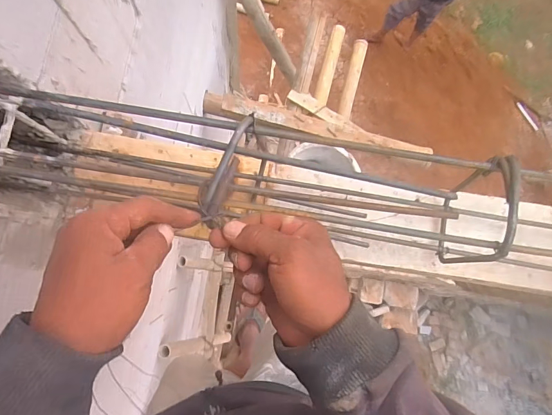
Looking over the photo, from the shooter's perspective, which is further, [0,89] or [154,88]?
[154,88]

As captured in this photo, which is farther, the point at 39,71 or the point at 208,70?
the point at 208,70

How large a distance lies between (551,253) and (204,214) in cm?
29.4

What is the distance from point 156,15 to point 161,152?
324 millimetres

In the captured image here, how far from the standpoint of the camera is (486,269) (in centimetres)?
49.9

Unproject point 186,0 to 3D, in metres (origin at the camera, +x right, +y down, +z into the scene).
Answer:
(-0.203, -0.472, 0.863)

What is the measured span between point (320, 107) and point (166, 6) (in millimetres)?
676

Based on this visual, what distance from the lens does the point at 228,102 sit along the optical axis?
1.258 meters

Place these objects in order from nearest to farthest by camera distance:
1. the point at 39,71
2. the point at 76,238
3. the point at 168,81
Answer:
the point at 76,238, the point at 39,71, the point at 168,81

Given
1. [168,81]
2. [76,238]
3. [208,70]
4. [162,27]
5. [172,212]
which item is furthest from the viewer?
[208,70]

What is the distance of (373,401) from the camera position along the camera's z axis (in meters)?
0.241

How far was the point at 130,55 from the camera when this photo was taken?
0.596 metres

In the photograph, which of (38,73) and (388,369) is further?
(38,73)

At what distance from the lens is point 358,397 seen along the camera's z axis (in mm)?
242

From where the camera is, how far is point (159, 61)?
73.9 cm

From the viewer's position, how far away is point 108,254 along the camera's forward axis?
0.222 meters

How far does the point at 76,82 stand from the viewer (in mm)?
456

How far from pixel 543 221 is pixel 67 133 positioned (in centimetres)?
64.4

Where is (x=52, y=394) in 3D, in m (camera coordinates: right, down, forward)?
(-0.119, 0.099, 0.201)

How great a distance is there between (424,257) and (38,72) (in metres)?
0.492

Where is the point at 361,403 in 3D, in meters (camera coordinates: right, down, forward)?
(0.055, 0.125, 0.242)

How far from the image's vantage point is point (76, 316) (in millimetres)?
207
